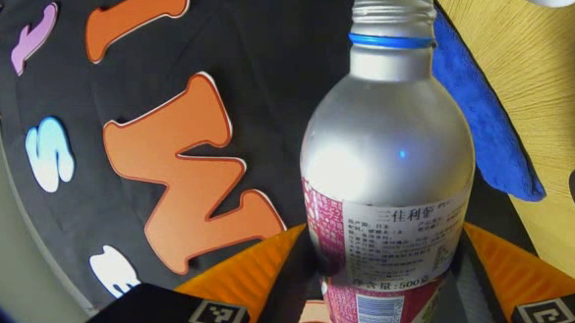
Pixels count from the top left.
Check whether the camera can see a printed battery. nope
